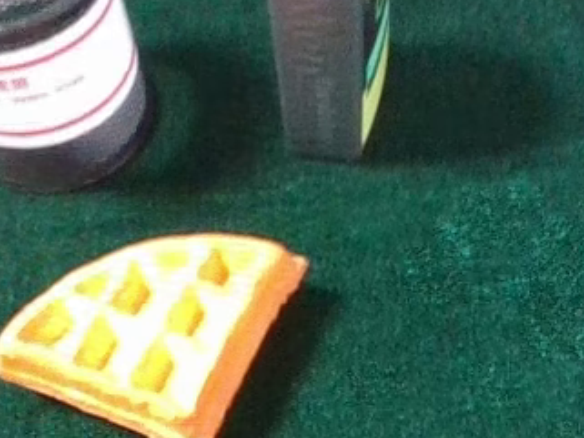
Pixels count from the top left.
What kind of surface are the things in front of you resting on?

A dark green cloth-like surface

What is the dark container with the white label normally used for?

Holding or storing its contents

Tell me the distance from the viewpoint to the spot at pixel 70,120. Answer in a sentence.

It's roughly 43.7 cm from the lens.

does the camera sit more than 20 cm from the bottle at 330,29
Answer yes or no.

yes

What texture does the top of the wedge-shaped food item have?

A grid of square hollows

